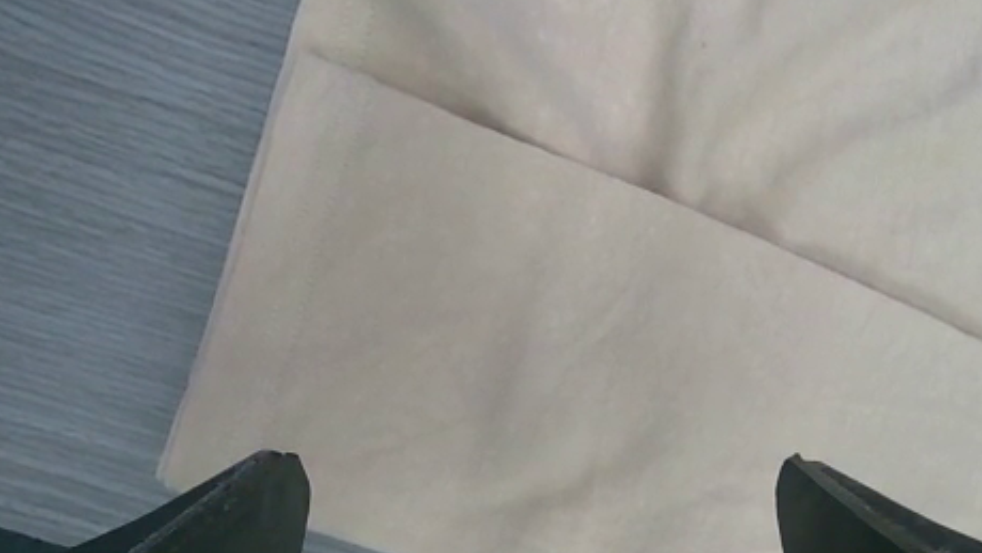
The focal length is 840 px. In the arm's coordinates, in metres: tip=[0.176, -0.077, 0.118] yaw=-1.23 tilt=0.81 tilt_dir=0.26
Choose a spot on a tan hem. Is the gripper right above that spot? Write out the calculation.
Tan hem: at (579, 398)
Where the gripper would land: (511, 416)
Error right in the image ≈ 0.020 m
Error up in the image ≈ 0.006 m
Image right, in the arm's axes = (cos(yaw), sin(yaw)) = (cos(-1.23), sin(-1.23)) = (0.334, -0.942)
Image up, in the arm's axes = (-sin(yaw), cos(yaw)) = (0.942, 0.334)
Move = error right × image right + error up × image up = 0.020 × (0.334, -0.942) + 0.006 × (0.942, 0.334) = (0.012, -0.017) m
Target = tip + move = (0.176, -0.077) + (0.012, -0.017) = (0.188, -0.094) m
Length of the move = √(0.012² + (-0.017)²) = 0.021 m
Lined up (within 0.02 m)? 0.021 ≥ 0.02, so no
